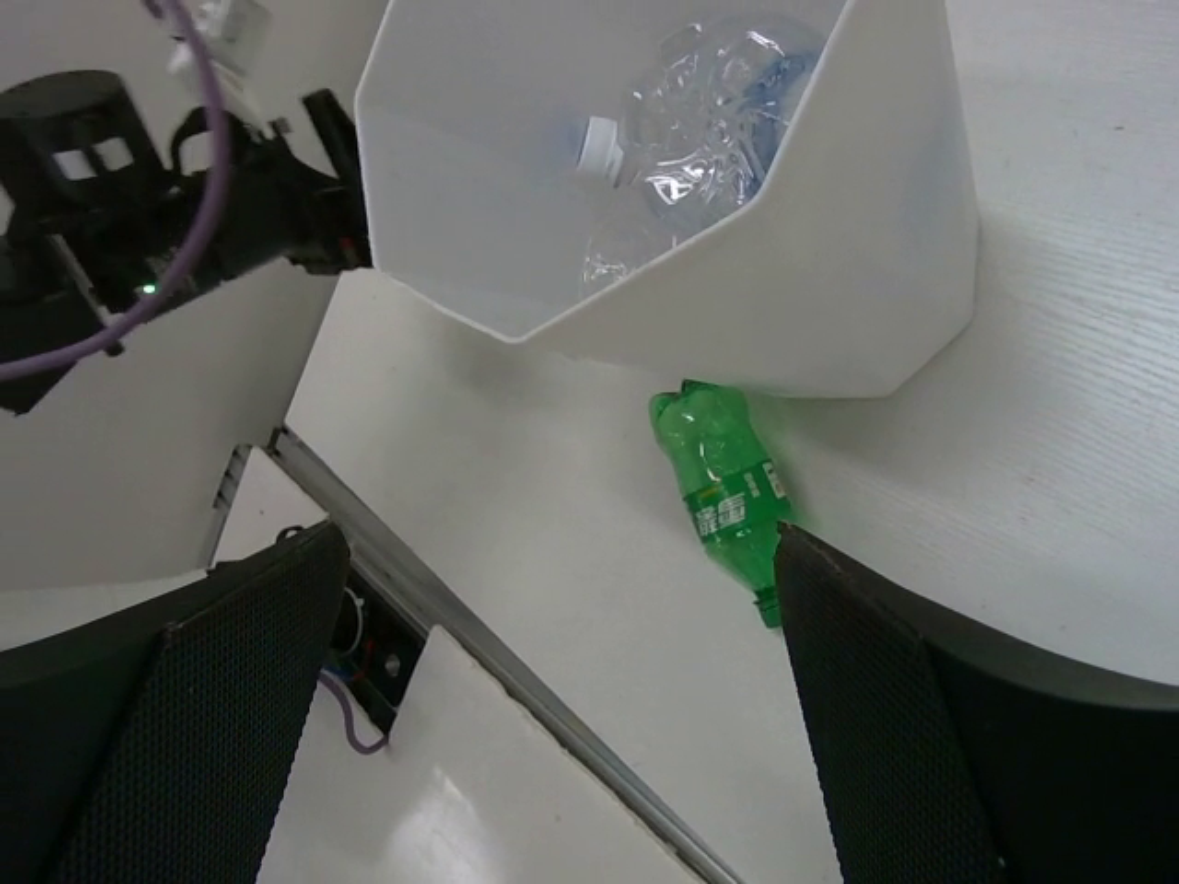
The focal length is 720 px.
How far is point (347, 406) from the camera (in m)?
0.777
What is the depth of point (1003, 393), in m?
0.395
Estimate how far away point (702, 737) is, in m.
0.478
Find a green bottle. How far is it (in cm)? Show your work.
Pixel: (734, 496)
Edge pixels: (696, 519), (780, 482)
Span in the image = sqrt((780 - 696)^2 + (519 - 482)^2) = 92 px
Actual span ≈ 5.5 cm
Depth = focal length * actual span / span in the image = 720 * 5.5 / 92 = 43.0 cm
